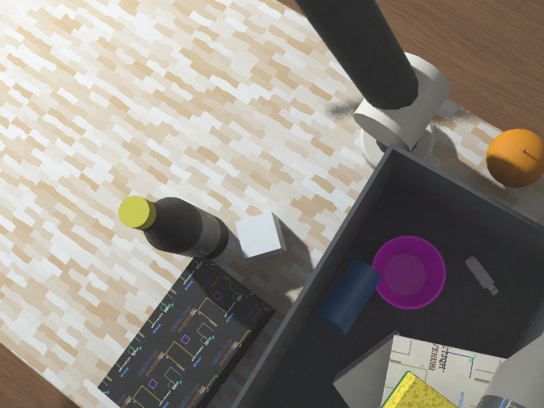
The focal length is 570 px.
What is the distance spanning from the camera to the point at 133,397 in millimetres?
666

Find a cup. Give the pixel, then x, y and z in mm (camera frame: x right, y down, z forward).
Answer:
[410, 272], at (171, 85, 696)

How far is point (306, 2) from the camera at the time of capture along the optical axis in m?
0.430

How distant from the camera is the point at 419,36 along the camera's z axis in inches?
64.90

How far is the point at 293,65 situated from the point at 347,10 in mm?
341

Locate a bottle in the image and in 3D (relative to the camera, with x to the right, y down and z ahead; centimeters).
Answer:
[176, 226], at (-9.8, 2.3, 59.0)

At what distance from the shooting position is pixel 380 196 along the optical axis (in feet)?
2.355

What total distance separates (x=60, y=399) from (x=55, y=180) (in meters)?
1.086

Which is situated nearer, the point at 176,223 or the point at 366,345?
the point at 176,223

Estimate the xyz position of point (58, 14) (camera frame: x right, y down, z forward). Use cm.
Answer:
(-31.2, -27.9, 85.2)

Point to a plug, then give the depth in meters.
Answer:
(481, 274), 0.674 meters

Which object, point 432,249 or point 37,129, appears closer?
point 432,249

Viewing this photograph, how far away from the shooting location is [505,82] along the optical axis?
1.582 metres

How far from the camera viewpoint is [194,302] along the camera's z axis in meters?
0.671

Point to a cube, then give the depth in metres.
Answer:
[261, 236], 0.696 metres

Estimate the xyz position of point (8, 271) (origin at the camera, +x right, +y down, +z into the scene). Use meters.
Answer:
(-0.360, 0.093, 0.800)

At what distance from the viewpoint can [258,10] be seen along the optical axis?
797mm

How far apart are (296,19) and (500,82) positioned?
101.5 cm

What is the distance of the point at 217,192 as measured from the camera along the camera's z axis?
764mm

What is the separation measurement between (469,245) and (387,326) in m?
0.143

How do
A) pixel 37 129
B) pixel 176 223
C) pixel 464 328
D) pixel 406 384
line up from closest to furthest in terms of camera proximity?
pixel 406 384 < pixel 176 223 < pixel 464 328 < pixel 37 129
